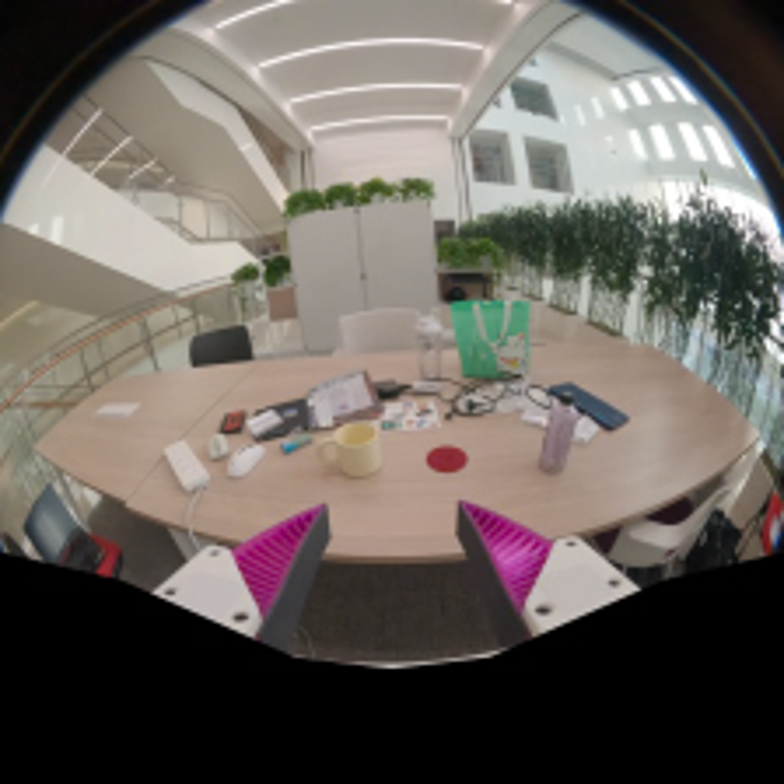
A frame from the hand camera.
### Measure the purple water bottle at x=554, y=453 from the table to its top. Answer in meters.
roughly 0.160 meters

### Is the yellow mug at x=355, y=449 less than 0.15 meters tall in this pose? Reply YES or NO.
YES

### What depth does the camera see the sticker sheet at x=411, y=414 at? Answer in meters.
roughly 0.854 meters

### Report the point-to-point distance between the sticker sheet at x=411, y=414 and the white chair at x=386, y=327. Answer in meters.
roughly 0.691 meters

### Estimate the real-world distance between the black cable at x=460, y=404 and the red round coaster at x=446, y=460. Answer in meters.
roughly 0.259 meters

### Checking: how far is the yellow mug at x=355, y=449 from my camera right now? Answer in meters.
roughly 0.596 meters

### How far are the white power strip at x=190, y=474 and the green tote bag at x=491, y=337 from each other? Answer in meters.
roughly 0.962 meters

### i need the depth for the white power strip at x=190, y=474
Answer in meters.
roughly 0.591 meters

